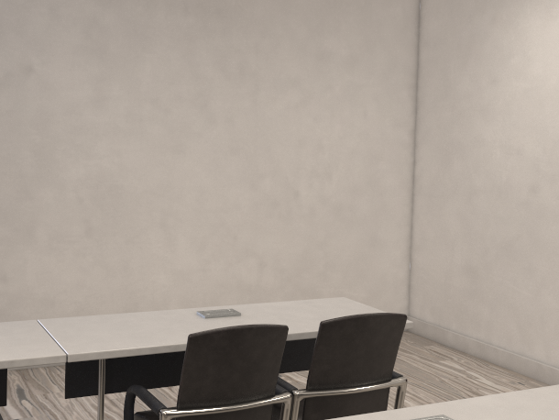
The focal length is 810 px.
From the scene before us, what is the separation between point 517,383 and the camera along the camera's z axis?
17.8ft

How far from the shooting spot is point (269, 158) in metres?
6.09

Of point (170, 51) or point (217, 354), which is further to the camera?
point (170, 51)

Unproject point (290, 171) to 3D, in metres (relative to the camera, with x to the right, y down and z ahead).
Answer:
(0.08, -0.29, 6.18)

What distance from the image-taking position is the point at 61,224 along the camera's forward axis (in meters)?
5.43

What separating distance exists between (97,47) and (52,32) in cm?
31

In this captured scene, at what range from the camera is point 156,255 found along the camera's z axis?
227 inches

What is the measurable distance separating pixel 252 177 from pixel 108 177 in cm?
109

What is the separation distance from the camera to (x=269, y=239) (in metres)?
6.16

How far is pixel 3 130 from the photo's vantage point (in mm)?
5196

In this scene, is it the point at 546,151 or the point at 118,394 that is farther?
the point at 546,151

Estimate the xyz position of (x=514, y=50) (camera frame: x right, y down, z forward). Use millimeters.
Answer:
(1641, -1111, 5651)

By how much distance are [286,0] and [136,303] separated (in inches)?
97.9

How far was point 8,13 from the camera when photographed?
5140 mm

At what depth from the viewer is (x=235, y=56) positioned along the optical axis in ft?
19.3

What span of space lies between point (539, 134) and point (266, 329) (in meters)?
3.34

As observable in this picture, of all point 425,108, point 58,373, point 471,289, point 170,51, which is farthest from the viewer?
point 425,108

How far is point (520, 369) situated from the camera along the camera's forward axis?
18.5 ft

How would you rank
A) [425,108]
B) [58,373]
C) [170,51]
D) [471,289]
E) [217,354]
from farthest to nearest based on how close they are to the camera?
[425,108] → [471,289] → [170,51] → [58,373] → [217,354]

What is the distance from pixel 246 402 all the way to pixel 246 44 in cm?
358

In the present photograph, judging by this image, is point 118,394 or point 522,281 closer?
point 118,394

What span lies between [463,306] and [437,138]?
1317 mm

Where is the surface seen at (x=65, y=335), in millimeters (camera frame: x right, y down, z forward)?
(-832, 485, 3173)
